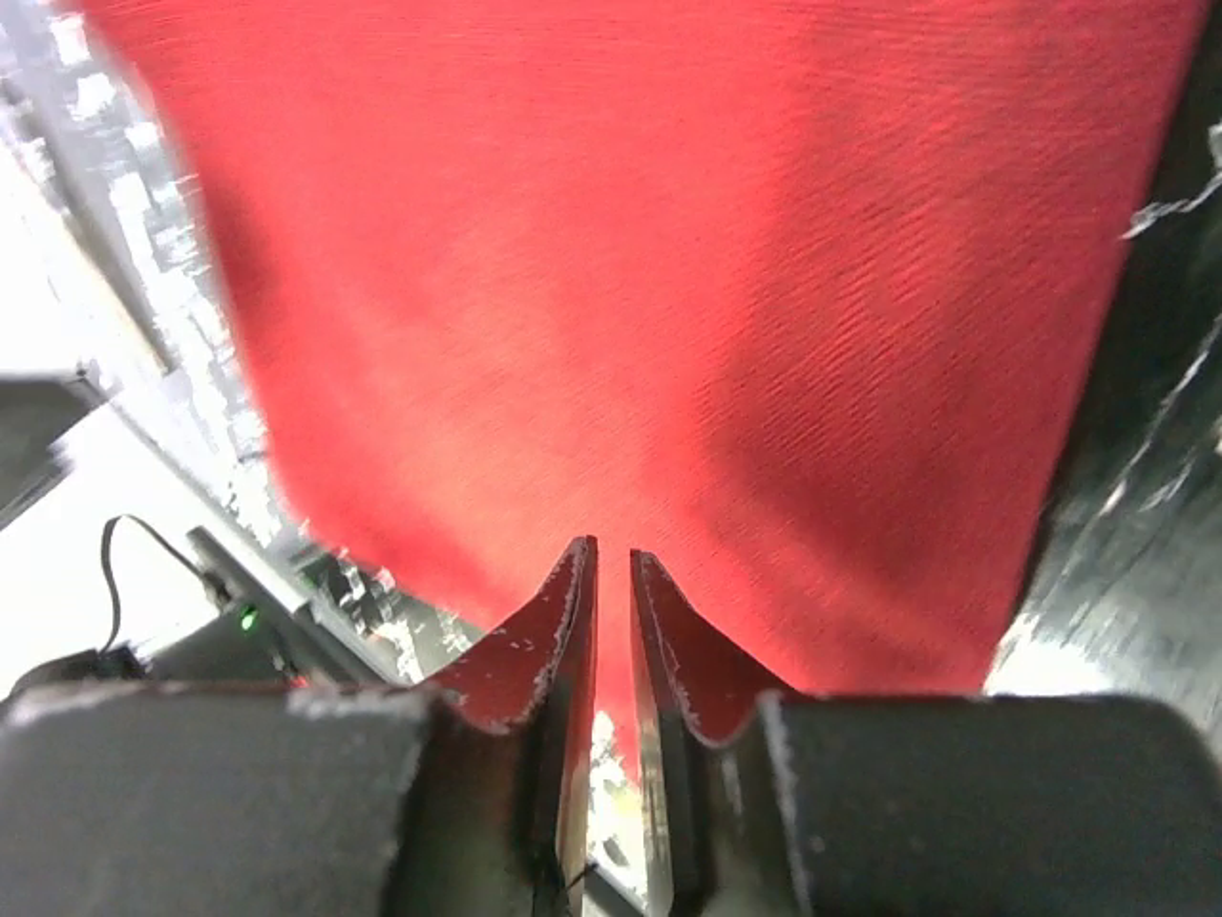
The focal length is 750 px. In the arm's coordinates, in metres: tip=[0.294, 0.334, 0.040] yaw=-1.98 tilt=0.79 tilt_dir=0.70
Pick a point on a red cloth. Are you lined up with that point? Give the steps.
Red cloth: pixel (728, 287)
Spot straight below the gripper: (684, 512)
Error right in the picture: about 0.009 m
Error up in the picture: about 0.052 m
Picture right, in the arm's axes = (cos(yaw), sin(yaw)) = (cos(-1.98), sin(-1.98)) = (-0.398, -0.917)
Picture up, in the arm's axes = (-sin(yaw), cos(yaw)) = (0.917, -0.398)
Move = error right * picture right + error up * picture up = 0.009 * (-0.398, -0.917) + 0.052 * (0.917, -0.398) = (0.044, -0.029) m
New position = tip + move = (0.294, 0.334) + (0.044, -0.029) = (0.338, 0.305) m
Length of the move = sqrt(0.044^2 + (-0.029)^2) = 0.053 m
Lined up (within 0.02 m)? 0.053 >= 0.02, so no
